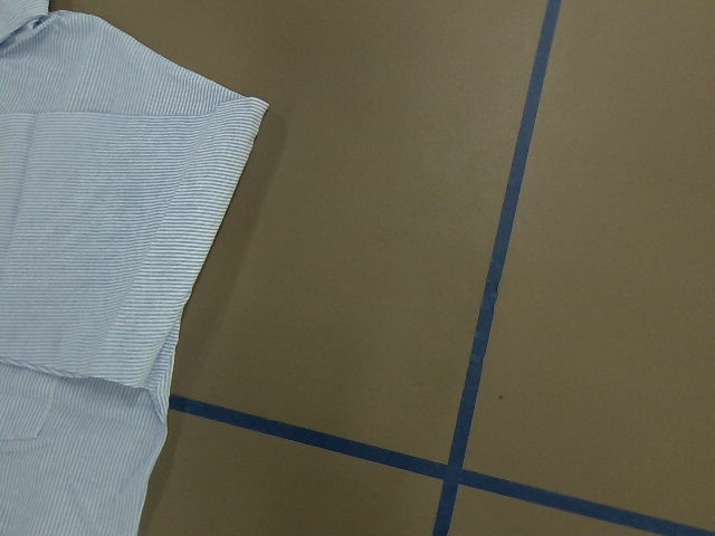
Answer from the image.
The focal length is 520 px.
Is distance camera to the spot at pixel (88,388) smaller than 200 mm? No.
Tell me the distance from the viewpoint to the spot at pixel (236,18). About 409 mm.
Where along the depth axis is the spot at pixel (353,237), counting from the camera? About 375 mm.
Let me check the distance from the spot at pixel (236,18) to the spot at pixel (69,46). About 133 mm.
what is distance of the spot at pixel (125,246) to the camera About 377 mm.
